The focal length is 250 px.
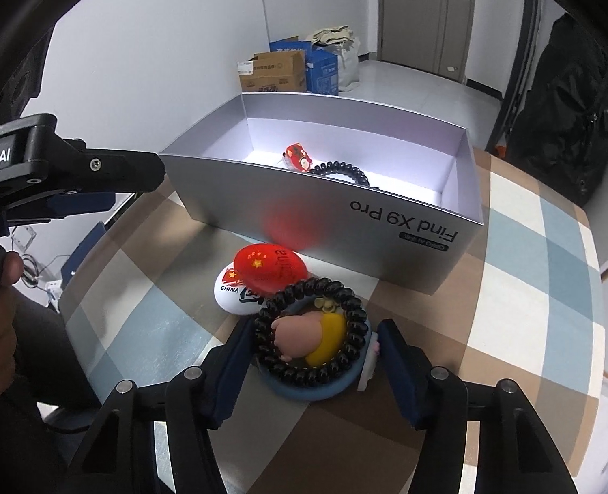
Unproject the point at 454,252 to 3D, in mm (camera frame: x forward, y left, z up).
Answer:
(96, -66, -2)

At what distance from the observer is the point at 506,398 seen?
0.153 feet

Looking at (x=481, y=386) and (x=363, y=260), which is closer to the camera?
(x=481, y=386)

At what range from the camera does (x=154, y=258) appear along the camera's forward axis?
162 millimetres

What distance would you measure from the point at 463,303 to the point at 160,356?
182mm

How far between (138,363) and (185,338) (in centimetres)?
3.9

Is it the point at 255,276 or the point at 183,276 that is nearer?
the point at 255,276

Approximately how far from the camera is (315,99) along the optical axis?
0.163 meters

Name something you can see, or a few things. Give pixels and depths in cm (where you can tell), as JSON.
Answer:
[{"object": "red flag badge", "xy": [270, 271], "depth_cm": 12.5}, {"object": "black bead bracelet", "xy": [311, 330]}, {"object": "checked table", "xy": [534, 293]}, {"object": "silver open box", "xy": [323, 204], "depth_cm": 11.1}, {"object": "white badge", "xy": [230, 293], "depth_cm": 13.2}]

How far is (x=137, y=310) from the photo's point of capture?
138 mm

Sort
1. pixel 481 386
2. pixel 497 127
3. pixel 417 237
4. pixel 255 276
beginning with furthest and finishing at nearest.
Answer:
1. pixel 497 127
2. pixel 255 276
3. pixel 417 237
4. pixel 481 386

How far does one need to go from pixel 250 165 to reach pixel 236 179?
1.6 cm

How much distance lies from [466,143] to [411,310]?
107 mm

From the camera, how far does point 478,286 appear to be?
0.127m

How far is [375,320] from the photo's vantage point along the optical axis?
0.124m

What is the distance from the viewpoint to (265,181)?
114mm

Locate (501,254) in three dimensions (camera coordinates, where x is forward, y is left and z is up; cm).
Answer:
(13.8, -14.1, -0.3)

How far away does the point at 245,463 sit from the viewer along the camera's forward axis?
0.084 metres
